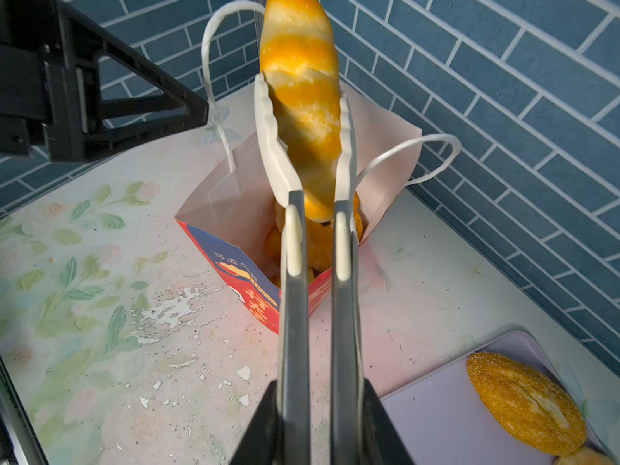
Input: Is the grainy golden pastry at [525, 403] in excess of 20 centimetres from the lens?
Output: Yes
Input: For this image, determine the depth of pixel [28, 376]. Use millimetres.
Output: Roughly 385 millimetres.
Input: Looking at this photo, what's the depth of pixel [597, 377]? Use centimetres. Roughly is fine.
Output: The depth is 43 centimetres.
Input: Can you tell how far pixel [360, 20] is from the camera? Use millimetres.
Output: Its depth is about 457 millimetres.
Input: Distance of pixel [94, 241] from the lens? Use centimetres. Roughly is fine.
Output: The depth is 48 centimetres.
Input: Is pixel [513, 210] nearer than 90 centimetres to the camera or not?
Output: Yes
